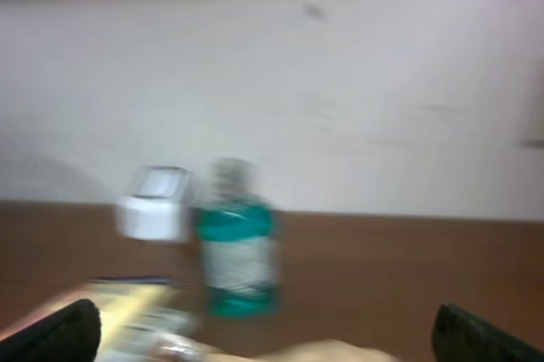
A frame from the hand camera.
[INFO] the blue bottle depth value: 35cm
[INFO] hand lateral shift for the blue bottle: Left: 3cm
